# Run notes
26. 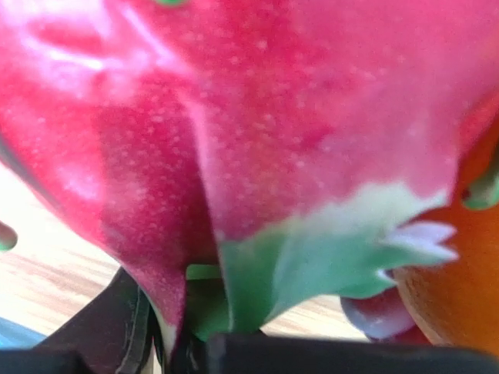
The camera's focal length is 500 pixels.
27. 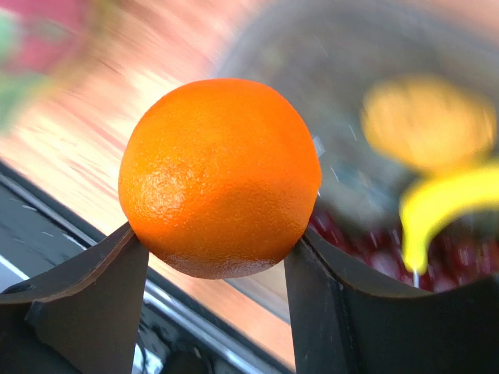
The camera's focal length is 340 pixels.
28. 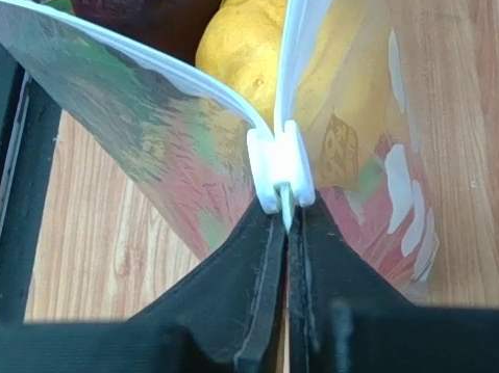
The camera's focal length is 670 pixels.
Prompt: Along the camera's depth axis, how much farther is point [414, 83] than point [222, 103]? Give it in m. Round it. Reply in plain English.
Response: 0.24 metres.

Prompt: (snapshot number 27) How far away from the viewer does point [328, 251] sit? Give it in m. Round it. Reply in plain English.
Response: Roughly 0.10 metres.

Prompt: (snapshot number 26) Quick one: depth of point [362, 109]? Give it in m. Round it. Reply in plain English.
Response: The camera is 0.07 metres from point [362, 109].

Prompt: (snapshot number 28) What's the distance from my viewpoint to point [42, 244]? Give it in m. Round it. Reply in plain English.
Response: Roughly 0.41 metres.

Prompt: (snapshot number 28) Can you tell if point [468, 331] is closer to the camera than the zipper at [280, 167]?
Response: yes

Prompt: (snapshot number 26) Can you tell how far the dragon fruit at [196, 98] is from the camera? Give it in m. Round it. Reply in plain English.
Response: It's about 0.07 metres away.

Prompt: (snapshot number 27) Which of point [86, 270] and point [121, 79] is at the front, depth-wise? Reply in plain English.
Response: Point [86, 270].

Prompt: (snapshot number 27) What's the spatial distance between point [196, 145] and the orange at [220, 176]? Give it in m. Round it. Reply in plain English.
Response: About 0.01 metres, straight-line.

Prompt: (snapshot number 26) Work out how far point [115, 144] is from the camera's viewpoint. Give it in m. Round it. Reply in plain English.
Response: Looks like 0.07 metres.

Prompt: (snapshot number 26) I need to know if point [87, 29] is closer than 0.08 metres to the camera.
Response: yes

